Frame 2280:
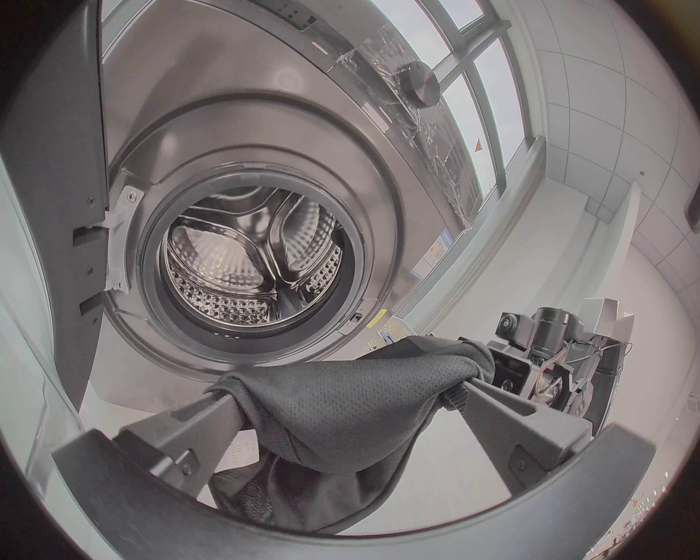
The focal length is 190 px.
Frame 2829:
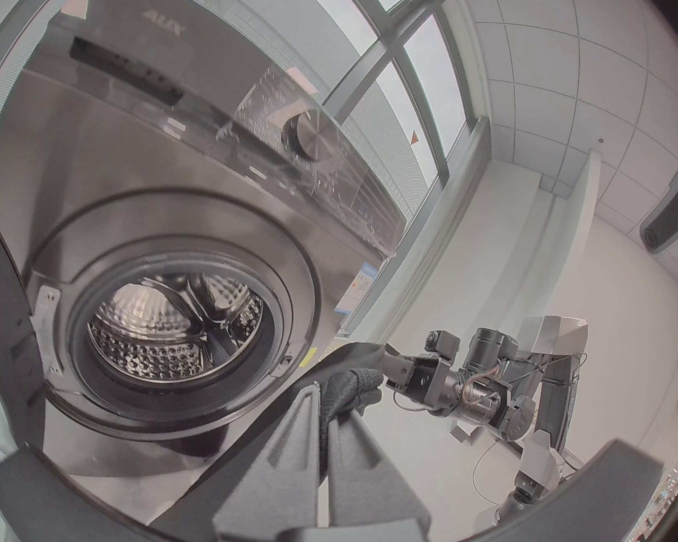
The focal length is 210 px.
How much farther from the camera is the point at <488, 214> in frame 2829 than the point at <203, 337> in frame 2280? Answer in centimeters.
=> 194.1
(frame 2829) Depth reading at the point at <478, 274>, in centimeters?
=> 215.3
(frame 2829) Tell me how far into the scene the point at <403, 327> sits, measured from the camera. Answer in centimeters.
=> 241.4
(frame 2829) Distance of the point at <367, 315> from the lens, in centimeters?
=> 204.1
